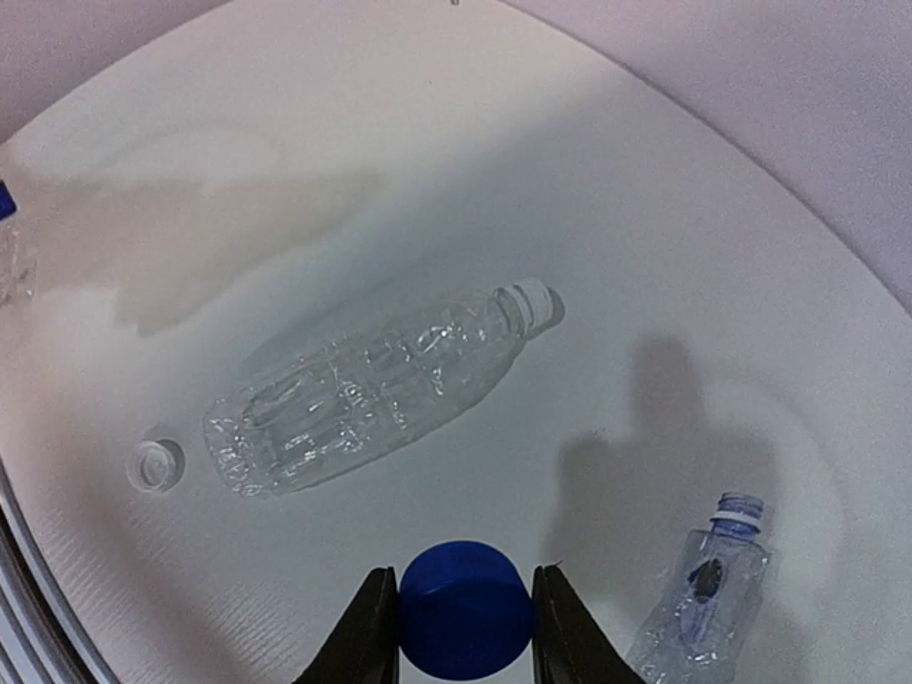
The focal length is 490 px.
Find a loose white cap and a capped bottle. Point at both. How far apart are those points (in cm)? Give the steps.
Loose white cap: pixel (153, 462), depth ≈ 25.7 cm
Capped bottle: pixel (371, 392), depth ≈ 26.3 cm
Gap across the image ≈ 15.1 cm
Depth gap = 26.3 − 25.7 = 0.6 cm
Distance = √(gap across the image² + depth gap²) = √(15.1² + 0.6²) = 15.1 cm
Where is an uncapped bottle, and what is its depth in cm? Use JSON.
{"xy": [704, 586], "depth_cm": 24.6}
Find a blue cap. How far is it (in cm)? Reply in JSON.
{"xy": [460, 604], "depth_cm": 8.4}
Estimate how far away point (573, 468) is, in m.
0.282
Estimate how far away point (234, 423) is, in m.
0.275
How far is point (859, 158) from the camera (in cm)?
33.5
